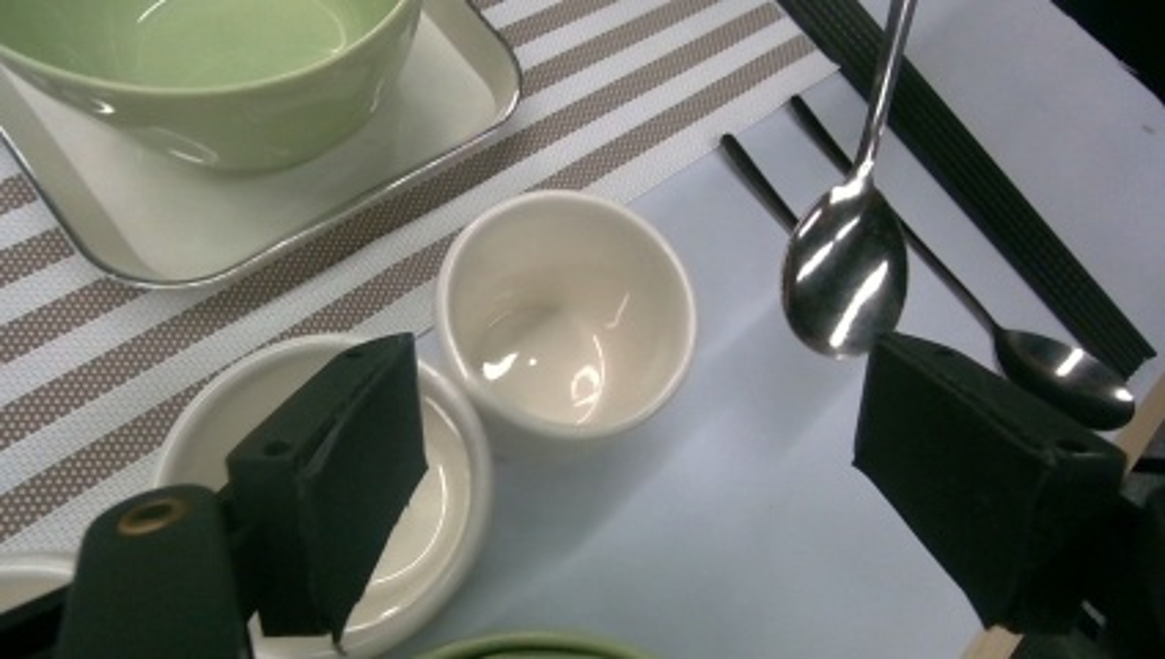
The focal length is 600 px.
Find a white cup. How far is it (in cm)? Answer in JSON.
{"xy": [567, 314], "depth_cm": 20.2}
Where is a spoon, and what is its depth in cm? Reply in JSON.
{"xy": [842, 270], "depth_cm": 16.4}
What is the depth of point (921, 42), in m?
0.303
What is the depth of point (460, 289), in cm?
14.0
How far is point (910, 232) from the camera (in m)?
0.258
